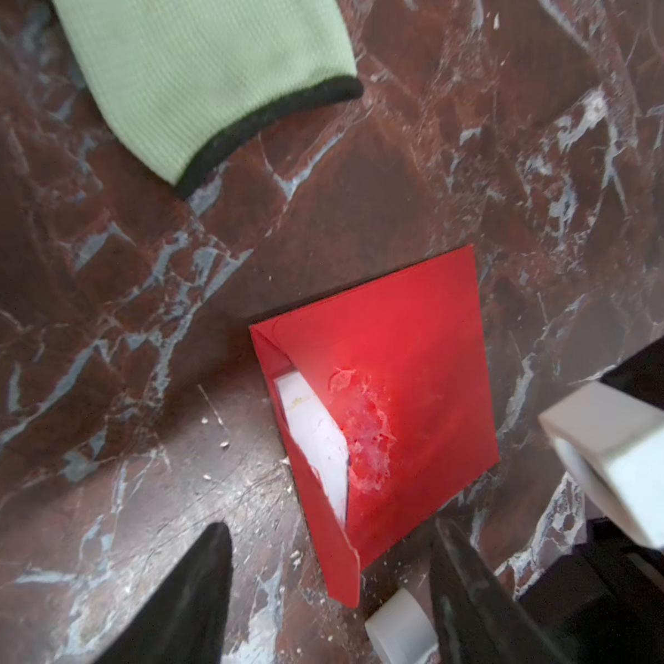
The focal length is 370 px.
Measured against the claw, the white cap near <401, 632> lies right.
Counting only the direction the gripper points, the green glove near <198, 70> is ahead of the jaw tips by 0.062 m.
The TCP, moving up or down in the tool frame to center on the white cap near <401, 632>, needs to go 0.088 m down.
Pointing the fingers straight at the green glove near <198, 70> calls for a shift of 0.037 m to the left and 0.102 m up.
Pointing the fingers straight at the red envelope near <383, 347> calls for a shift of 0.022 m to the right and 0.012 m up.
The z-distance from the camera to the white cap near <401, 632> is 0.156 m.
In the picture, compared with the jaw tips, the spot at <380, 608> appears lower.
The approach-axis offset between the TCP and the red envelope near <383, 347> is 0.073 m.
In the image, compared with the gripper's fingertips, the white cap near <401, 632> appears lower.
